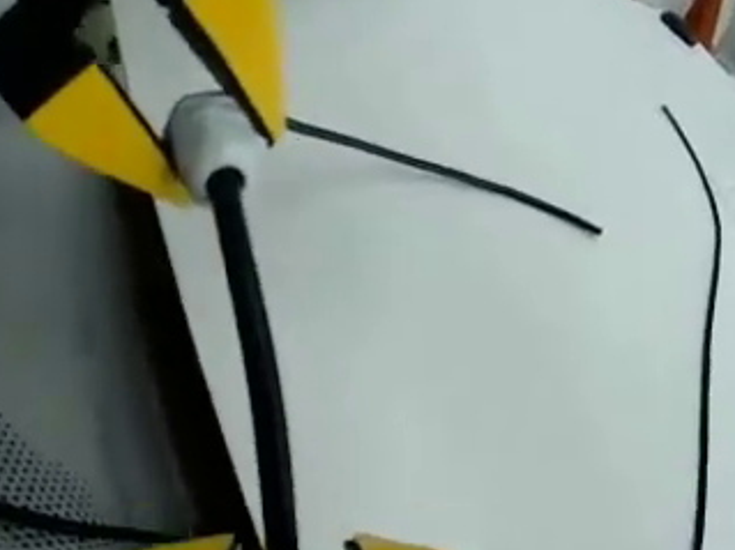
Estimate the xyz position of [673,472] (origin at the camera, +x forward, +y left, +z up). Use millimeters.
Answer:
(255, -208, -121)

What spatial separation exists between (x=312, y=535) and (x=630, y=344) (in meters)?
0.24

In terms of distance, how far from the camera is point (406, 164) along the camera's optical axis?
1.024 feet

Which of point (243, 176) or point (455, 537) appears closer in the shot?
point (243, 176)

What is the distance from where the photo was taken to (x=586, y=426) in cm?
25.3

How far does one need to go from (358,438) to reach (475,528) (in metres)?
0.07

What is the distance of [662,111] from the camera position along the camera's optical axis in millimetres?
514

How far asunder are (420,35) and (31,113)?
40.3 cm

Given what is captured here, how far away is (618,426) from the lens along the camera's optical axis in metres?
0.26

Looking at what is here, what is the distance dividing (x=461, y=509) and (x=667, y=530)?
15.6cm

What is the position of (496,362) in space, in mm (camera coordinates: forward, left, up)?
(257, -72, -46)

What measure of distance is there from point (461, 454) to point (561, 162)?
25.7 centimetres

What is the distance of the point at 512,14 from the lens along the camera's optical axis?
1.673ft

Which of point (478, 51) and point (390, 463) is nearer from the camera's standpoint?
point (390, 463)

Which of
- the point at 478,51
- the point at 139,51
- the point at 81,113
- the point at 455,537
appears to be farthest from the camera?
the point at 478,51

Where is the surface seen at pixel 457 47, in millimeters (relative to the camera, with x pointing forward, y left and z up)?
(421, -90, 216)

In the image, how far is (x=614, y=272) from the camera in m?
0.32

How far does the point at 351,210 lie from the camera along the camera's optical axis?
0.924 feet

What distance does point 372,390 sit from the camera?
0.23m

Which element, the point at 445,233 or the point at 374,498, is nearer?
the point at 374,498

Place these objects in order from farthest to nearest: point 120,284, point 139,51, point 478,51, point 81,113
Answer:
point 478,51 > point 139,51 > point 120,284 > point 81,113

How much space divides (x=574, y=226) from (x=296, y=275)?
0.21m

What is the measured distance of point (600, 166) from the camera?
0.39m
